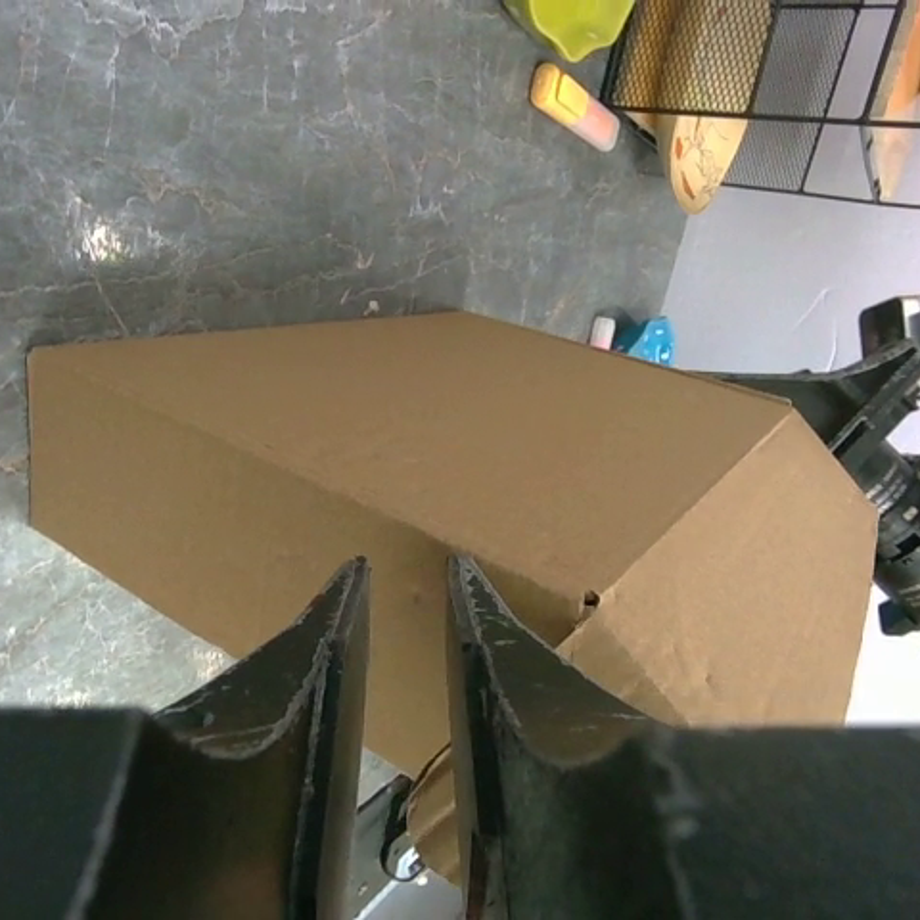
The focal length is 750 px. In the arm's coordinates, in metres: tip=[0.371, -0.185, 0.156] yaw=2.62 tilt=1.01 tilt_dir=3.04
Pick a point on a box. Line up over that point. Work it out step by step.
Box: at (660, 516)
Going straight down, the gripper lands at: (3, 387)
Gap right in the image: about 0.057 m
Gap up in the image: about -0.009 m
Image right, in the arm's axes = (cos(yaw), sin(yaw)) = (cos(2.62), sin(2.62)) = (-0.867, 0.498)
Image up, in the arm's axes = (-sin(yaw), cos(yaw)) = (-0.498, -0.867)
Move = gap right * image right + gap up * image up = 0.057 * (-0.867, 0.498) + (-0.009) * (-0.498, -0.867) = (-0.045, 0.036) m
Target = tip + move = (0.371, -0.185) + (-0.045, 0.036) = (0.326, -0.149) m
Distance to move = sqrt((-0.045)^2 + 0.036^2) = 0.058 m
Already lined up (within 0.02 m)? 0.058 >= 0.02, so no
